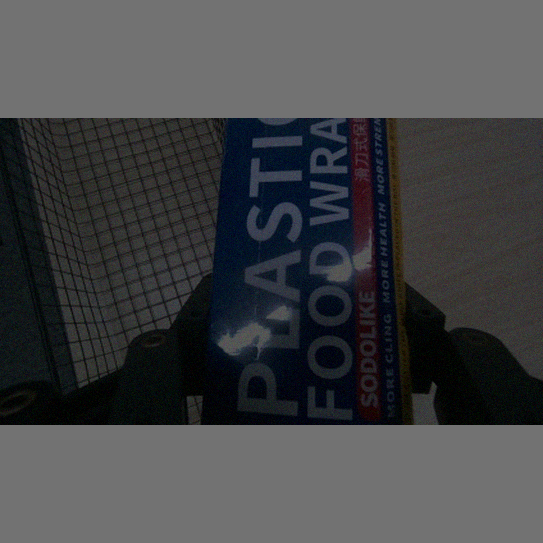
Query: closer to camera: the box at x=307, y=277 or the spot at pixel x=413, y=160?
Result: The box at x=307, y=277.
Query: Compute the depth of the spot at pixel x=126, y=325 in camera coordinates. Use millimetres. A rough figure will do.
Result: Roughly 239 mm.
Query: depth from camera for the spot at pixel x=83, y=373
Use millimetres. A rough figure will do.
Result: Roughly 228 mm.
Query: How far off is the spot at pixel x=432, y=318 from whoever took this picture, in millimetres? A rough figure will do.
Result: Roughly 73 mm.
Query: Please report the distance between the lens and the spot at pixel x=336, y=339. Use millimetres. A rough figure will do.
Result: Roughly 69 mm.
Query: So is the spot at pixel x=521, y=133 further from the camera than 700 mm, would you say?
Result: No.
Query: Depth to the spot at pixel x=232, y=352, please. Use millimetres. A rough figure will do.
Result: Roughly 71 mm.
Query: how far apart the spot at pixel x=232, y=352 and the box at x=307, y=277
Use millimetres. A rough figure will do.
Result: Roughly 27 mm.
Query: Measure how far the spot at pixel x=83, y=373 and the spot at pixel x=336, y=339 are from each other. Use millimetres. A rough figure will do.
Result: Roughly 243 mm.
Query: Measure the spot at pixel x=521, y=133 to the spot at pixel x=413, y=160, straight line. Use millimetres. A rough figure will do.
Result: Roughly 131 mm.
